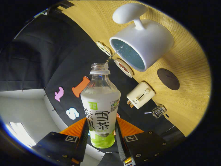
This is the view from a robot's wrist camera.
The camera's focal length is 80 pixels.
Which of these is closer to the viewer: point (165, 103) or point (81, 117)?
Point (165, 103)
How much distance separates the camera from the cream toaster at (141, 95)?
38.0 cm
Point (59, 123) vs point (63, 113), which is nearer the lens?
Point (63, 113)
